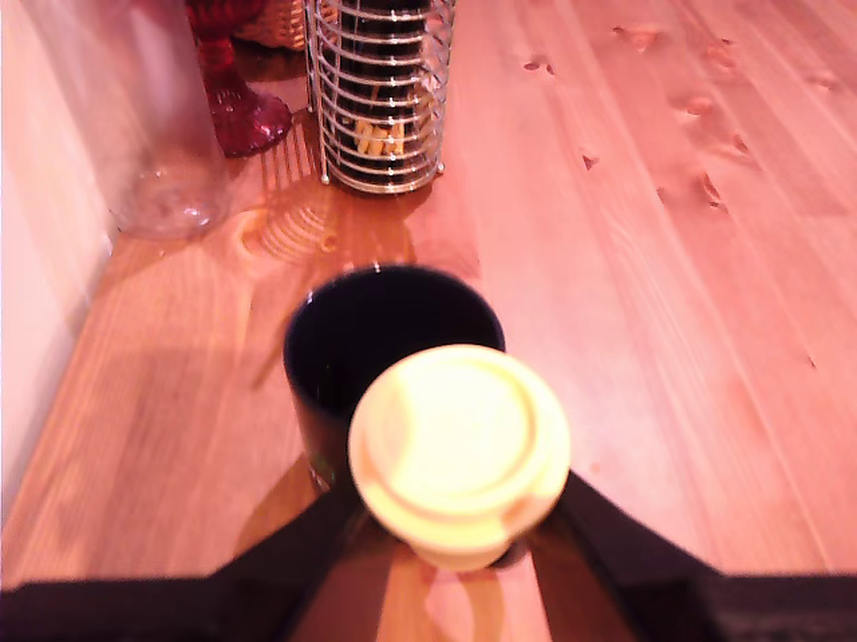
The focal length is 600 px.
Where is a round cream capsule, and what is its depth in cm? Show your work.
Position in the image: (458, 448)
Edges: (379, 522), (537, 377)
Apparent size = sqrt((537 - 379)**2 + (522 - 377)**2) = 214 px
Actual size ~ 3.4 cm
Distance = focal length * actual size / apparent size = 600 * 3.4 / 214 = 9.5 cm
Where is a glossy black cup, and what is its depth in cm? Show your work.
Position in the image: (351, 336)
Edges: (297, 413), (457, 279)
Apparent size = sqrt((457 - 297)**2 + (413 - 279)**2) = 209 px
Actual size ~ 8.2 cm
Distance = focal length * actual size / apparent size = 600 * 8.2 / 209 = 23.5 cm
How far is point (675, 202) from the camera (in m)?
0.446
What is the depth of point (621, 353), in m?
0.352
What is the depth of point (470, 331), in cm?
24.6
